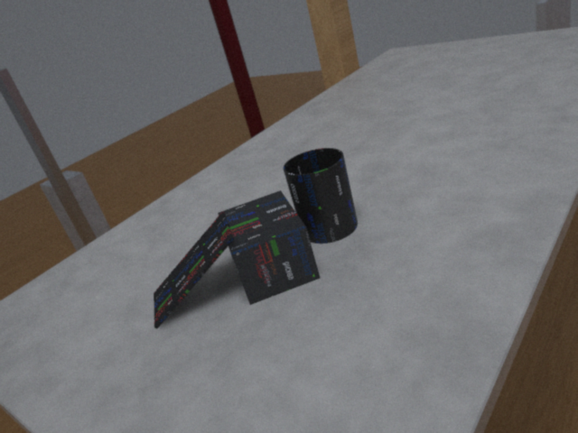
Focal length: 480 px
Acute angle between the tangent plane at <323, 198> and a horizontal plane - 90 degrees
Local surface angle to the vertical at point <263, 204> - 90 degrees
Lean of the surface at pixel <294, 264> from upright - 0 degrees
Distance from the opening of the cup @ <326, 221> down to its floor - 114 mm
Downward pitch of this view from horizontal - 28 degrees
